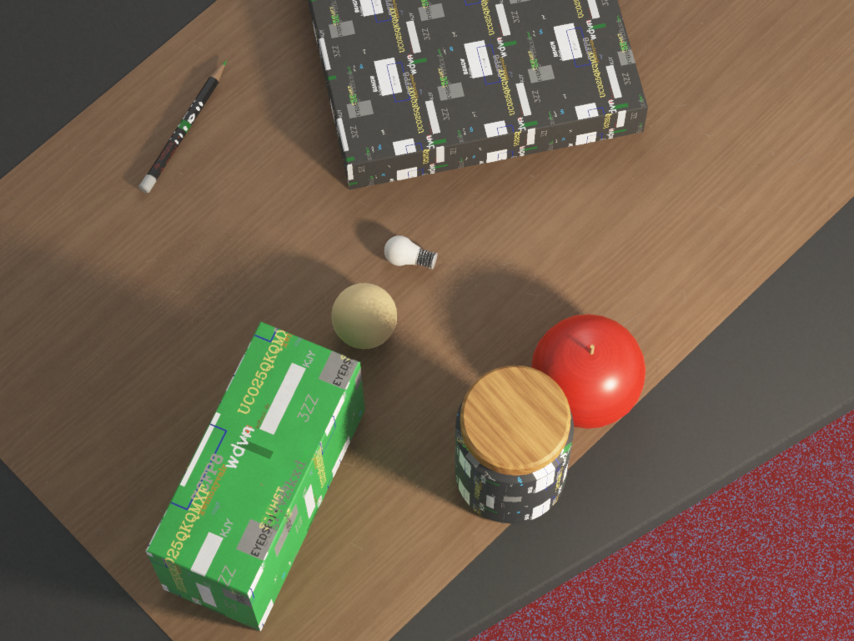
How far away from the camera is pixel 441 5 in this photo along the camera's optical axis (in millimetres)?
1467

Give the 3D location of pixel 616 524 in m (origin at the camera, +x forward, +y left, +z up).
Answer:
(1.370, -0.121, -0.130)

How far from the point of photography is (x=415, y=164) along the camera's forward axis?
1.443 m

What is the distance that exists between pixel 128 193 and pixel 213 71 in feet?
0.353

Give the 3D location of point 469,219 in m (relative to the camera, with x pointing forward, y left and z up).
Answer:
(1.449, -0.029, 0.068)

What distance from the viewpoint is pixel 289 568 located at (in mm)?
1358

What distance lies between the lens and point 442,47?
145.5 centimetres

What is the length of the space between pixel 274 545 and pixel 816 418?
368 mm

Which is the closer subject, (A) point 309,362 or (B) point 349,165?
(A) point 309,362

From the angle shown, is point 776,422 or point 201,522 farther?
point 776,422

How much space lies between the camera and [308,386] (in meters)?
1.310

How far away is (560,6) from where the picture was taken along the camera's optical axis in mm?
1466

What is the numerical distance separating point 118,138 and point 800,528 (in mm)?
1081

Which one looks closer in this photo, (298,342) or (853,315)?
(298,342)

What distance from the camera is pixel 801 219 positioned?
1.447 meters

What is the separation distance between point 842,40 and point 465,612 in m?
0.484

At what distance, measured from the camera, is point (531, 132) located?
4.708 ft
